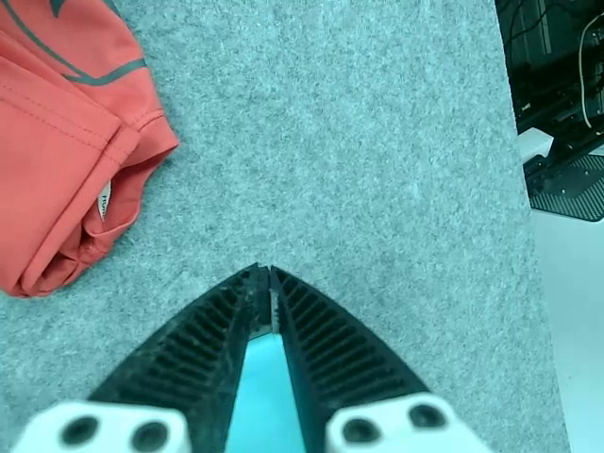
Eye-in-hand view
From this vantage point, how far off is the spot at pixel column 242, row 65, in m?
Estimated at 0.253 metres.
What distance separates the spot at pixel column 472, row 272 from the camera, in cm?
36.1 centimetres or so.
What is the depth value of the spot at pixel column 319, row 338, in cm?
Its depth is about 10.4 centimetres.
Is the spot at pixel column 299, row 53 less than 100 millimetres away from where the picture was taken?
no
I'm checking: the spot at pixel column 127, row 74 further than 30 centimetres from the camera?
no
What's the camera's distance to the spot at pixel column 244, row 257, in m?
The depth is 0.278 metres.
